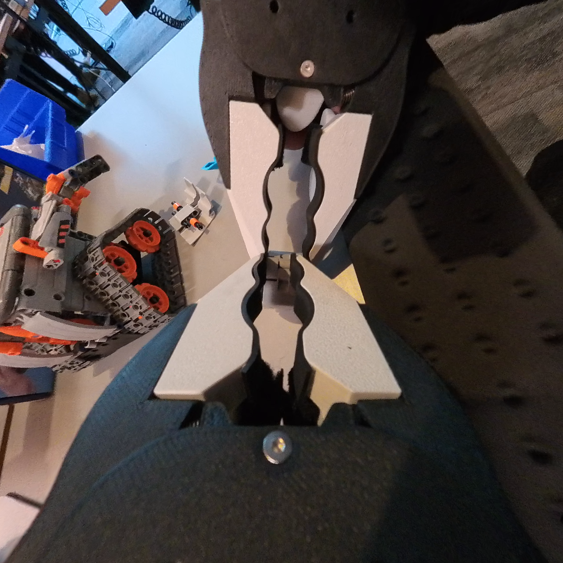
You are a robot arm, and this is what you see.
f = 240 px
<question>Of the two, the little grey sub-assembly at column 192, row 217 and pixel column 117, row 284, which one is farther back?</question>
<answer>the little grey sub-assembly at column 192, row 217</answer>
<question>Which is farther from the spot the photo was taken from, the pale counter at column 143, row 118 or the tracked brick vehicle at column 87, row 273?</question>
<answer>the pale counter</answer>
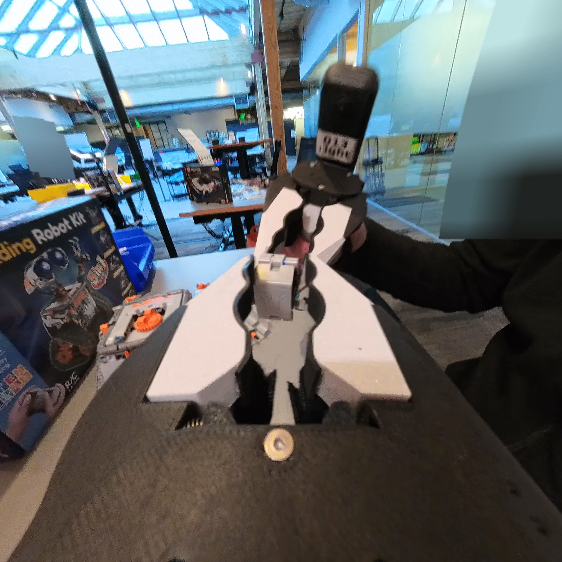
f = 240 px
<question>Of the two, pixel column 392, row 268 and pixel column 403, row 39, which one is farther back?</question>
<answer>pixel column 403, row 39</answer>
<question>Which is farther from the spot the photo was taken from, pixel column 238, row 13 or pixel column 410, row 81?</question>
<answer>pixel column 238, row 13</answer>
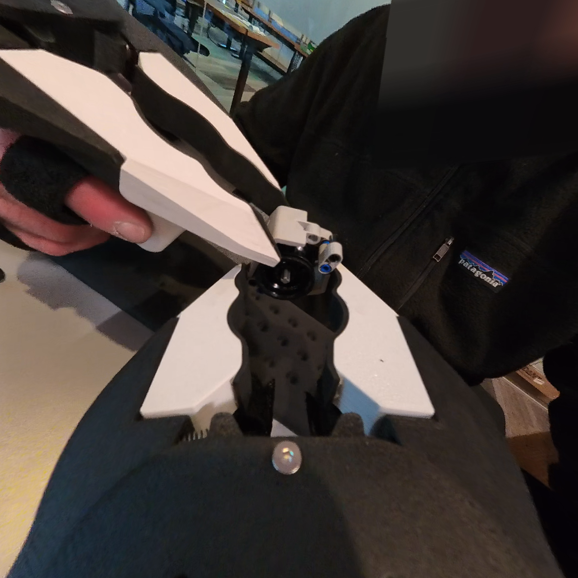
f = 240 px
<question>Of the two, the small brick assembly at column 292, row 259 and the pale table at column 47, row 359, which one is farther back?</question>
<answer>the pale table</answer>
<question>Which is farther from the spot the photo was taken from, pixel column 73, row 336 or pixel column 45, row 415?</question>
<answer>pixel column 73, row 336</answer>
